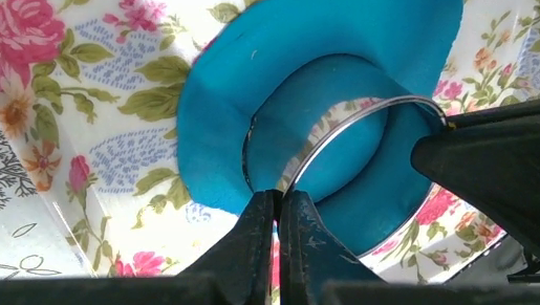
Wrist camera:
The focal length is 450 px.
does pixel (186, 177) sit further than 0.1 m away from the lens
Yes
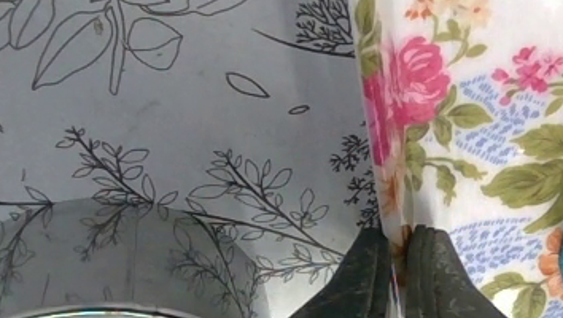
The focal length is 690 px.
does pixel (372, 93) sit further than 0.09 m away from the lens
Yes
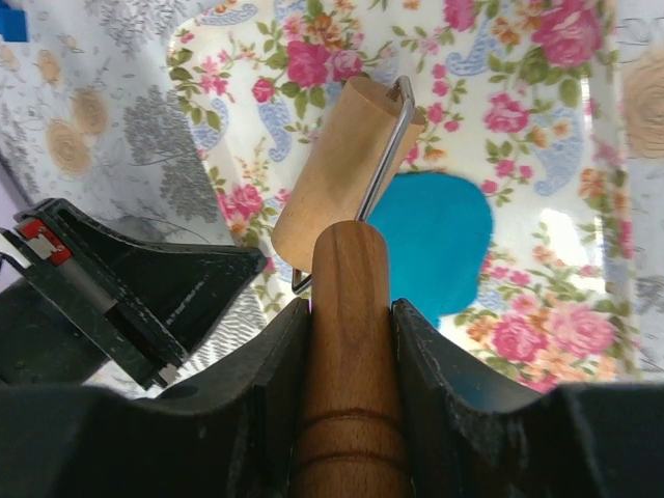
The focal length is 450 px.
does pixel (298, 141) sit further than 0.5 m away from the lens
No
